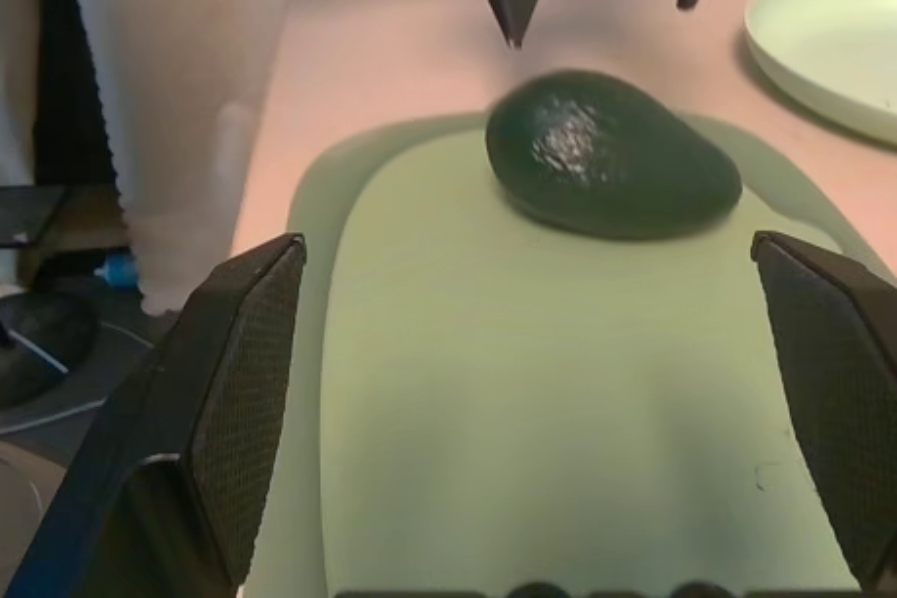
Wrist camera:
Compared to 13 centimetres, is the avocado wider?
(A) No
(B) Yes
(A) No
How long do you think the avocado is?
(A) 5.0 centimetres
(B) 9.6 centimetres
(B) 9.6 centimetres
